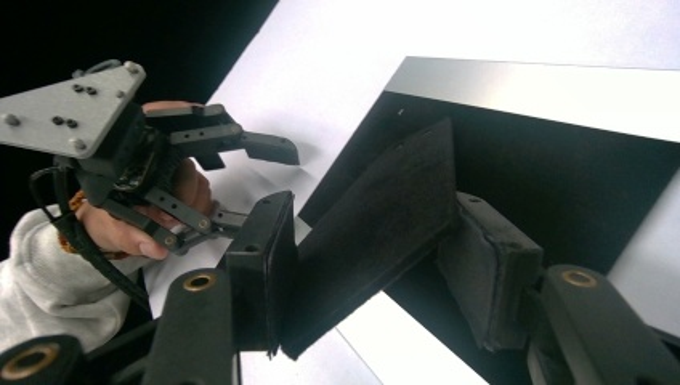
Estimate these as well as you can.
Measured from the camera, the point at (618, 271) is 114 millimeters away.
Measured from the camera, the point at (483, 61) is 195 millimeters away.
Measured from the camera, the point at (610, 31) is 154 millimeters away.
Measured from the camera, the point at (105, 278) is 310 millimeters away.
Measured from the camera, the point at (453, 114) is 189 millimeters away.
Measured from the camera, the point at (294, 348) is 77 millimeters away.
